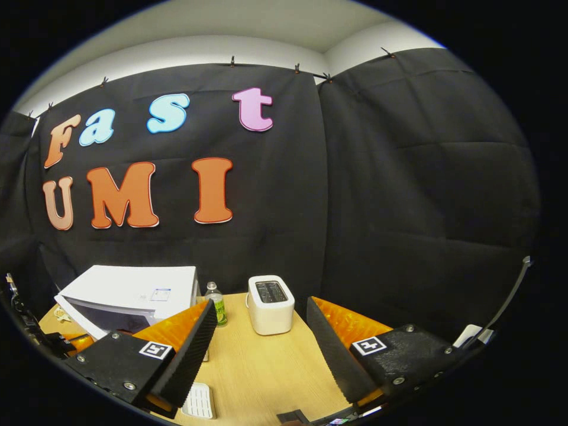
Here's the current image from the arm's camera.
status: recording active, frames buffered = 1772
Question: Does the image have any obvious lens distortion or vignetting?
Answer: Yes, it's a fisheye view with black surrounding the rounded image area.

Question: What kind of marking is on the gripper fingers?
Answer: Black-and-white square fiducial-style tags

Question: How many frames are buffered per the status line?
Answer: The status line says 1772 frames are buffered.

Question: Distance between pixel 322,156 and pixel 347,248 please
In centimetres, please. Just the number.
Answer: 55.6

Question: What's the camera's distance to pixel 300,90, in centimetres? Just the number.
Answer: 87.7

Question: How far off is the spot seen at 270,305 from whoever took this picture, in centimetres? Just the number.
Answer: 51.2

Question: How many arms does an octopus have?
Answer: An octopus has eight arms.

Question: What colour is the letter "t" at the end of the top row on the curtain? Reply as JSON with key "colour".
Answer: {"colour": "pink"}

